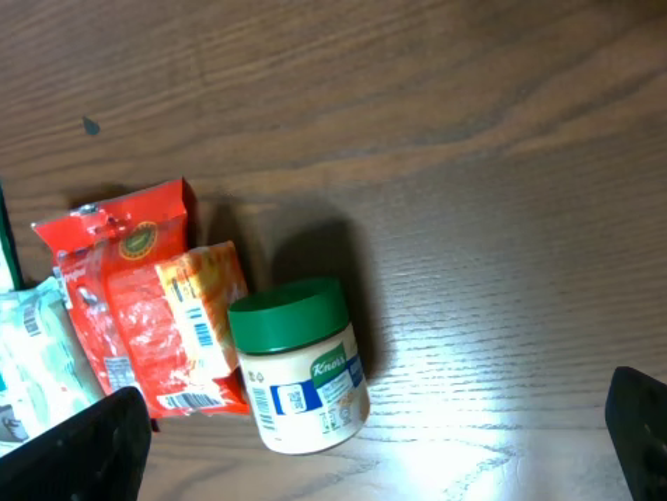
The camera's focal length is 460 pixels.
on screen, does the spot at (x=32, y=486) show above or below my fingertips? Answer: Below.
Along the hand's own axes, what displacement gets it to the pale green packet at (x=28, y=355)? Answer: Left 257mm, then down 143mm, then forward 204mm.
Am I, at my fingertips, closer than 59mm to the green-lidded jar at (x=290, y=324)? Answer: No.
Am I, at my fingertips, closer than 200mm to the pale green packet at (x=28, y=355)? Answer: No.
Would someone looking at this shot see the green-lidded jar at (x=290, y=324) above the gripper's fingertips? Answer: Yes.
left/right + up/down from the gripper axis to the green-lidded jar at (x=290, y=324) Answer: Left 39mm, then down 59mm.
